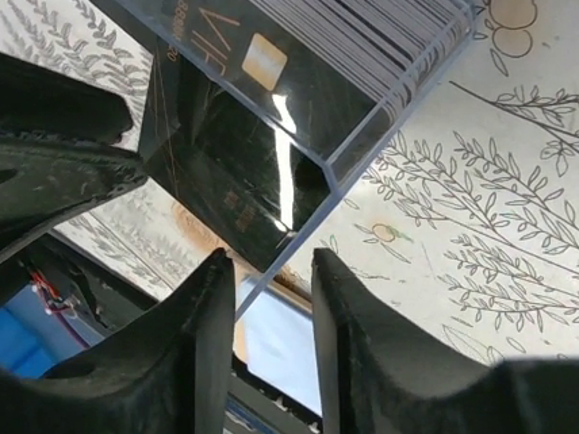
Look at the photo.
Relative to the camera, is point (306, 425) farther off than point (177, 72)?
yes
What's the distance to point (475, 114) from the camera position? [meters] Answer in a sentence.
The depth is 0.147 m.
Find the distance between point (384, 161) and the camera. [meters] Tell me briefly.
0.179 m from the camera.
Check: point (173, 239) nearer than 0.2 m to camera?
no
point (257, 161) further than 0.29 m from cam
no
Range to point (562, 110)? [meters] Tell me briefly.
About 0.133 m from the camera.
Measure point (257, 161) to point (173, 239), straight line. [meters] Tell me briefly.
Roughly 0.185 m in a straight line.
